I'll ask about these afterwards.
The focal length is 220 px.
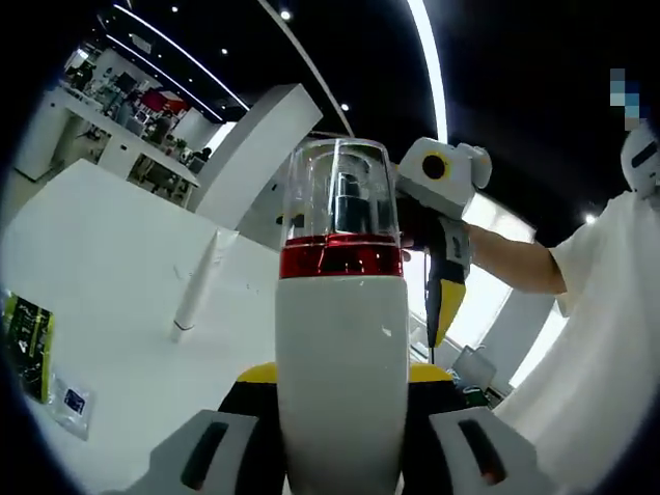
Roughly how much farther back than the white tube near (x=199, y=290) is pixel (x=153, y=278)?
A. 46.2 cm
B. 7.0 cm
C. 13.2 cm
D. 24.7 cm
B
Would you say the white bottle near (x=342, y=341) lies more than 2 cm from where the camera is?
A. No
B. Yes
B
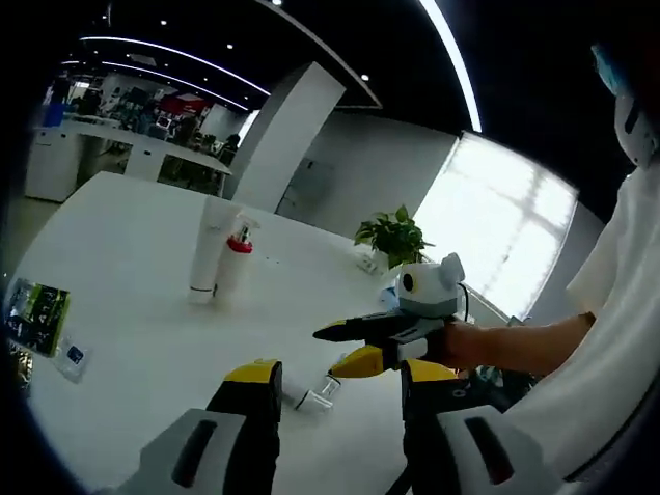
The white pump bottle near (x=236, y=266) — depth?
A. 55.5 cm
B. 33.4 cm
B
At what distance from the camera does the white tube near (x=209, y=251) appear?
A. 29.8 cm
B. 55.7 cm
A
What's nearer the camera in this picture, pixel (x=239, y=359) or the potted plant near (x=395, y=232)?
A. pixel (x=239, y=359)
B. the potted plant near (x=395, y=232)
A
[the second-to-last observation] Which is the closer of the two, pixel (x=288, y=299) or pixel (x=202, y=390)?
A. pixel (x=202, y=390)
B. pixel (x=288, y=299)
B
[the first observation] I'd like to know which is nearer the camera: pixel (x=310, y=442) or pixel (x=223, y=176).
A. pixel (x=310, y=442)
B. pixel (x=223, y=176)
A
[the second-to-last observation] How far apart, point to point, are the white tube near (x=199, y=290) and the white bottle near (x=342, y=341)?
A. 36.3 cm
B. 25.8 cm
B
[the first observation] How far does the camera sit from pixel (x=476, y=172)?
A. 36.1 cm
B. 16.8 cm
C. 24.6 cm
B
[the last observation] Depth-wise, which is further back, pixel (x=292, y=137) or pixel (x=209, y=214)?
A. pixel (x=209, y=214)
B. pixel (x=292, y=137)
B
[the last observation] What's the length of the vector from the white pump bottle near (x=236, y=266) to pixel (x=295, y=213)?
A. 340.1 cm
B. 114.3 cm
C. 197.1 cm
A
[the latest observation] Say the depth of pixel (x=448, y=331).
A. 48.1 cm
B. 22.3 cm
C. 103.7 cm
B
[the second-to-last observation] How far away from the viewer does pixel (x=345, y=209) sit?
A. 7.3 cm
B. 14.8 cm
A
